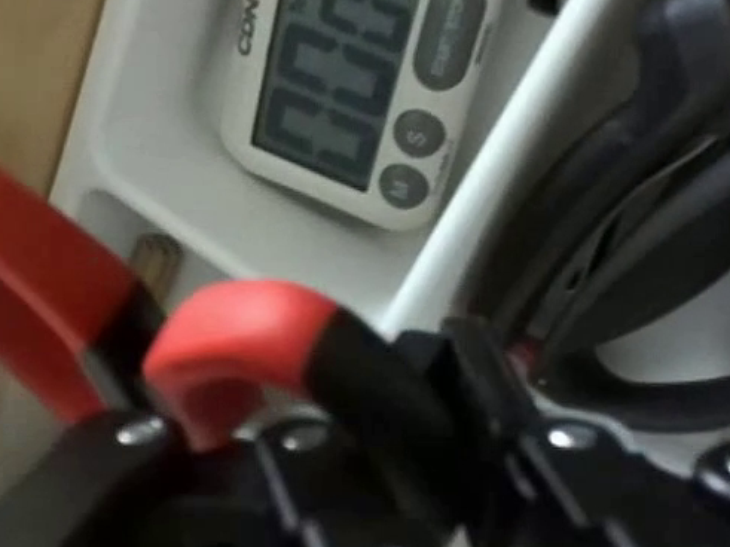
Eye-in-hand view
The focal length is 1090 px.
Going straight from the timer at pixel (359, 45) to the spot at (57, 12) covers seven centimetres.
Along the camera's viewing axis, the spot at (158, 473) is twelve centimetres out.
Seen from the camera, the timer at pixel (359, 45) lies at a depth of twenty-six centimetres.
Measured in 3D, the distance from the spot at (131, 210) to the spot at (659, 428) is fifteen centimetres.
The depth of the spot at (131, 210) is thirty-one centimetres.
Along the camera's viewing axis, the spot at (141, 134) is twenty-eight centimetres out.
